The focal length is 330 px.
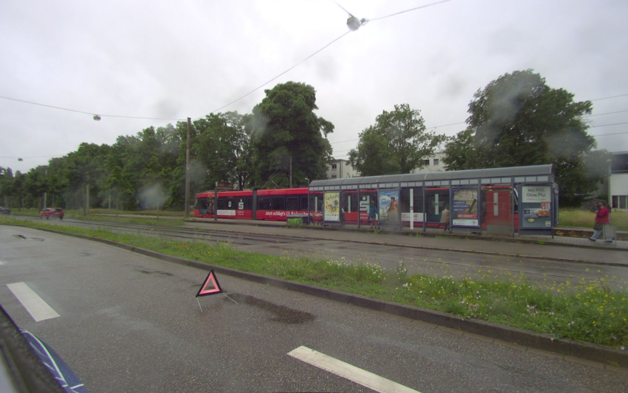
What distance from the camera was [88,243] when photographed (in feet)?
42.1

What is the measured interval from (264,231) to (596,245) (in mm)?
16579

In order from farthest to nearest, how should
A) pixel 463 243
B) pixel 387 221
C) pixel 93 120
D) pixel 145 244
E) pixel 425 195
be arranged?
1. pixel 93 120
2. pixel 387 221
3. pixel 425 195
4. pixel 463 243
5. pixel 145 244

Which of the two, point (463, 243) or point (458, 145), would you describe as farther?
point (458, 145)

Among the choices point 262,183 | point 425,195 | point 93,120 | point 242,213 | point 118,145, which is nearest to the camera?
point 425,195

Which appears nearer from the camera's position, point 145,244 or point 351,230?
point 145,244

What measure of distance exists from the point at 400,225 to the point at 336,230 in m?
3.98

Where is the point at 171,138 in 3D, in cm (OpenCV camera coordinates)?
(-2796, -1133, 6638)

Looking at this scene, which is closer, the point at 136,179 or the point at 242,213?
the point at 242,213

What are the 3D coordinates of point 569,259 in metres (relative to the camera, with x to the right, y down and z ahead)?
(8.11, 1.93, 10.16)

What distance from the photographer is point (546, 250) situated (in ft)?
37.7

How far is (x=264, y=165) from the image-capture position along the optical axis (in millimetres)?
45237

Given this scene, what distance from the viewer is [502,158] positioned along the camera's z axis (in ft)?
133

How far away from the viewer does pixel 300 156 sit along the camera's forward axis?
45.9 metres

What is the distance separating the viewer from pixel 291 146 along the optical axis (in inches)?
1843

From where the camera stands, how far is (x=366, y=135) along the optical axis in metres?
51.1

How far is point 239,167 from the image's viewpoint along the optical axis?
1961 inches

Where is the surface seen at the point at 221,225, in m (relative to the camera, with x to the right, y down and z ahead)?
(-7.35, 2.44, 27.55)

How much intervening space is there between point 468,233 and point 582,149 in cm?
3303

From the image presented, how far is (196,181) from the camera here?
54520 mm

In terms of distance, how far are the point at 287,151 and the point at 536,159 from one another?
31048 mm

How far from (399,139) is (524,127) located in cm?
2413

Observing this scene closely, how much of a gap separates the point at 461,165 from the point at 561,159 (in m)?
19.1
